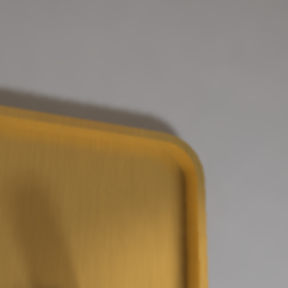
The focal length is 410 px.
depth reading for the tray at (x=33, y=239): 10.4 inches.
the tray at (x=33, y=239) ↔ the surface at (x=184, y=32) distance: 8.6 inches.
farther object (the surface at (x=33, y=233) | the surface at (x=208, y=35)): The surface at (x=208, y=35).
the surface at (x=157, y=273) depth estimate: 11.4 inches.
